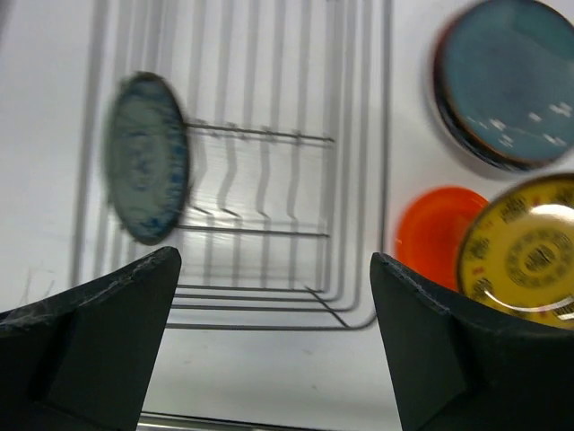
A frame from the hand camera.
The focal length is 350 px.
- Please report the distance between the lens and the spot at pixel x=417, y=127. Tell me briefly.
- Depth: 45 cm.
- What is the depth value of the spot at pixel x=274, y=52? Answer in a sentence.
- It's 42 cm away.
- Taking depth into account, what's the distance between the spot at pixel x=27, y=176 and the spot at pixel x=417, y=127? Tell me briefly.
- Estimated: 45 cm.
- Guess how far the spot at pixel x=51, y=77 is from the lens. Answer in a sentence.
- The spot at pixel x=51, y=77 sits about 38 cm away.
